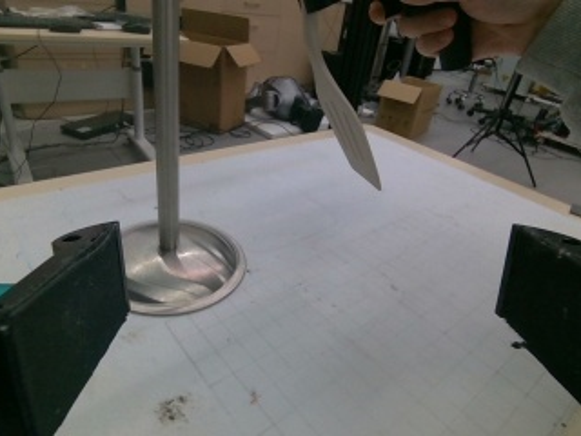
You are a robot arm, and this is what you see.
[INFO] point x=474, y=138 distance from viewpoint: 2891 millimetres.
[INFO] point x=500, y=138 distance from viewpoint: 3252 millimetres.
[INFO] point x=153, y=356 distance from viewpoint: 291 millimetres.
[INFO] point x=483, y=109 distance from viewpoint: 3553 millimetres.
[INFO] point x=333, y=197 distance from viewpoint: 558 millimetres.
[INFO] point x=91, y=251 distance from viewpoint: 73 millimetres.
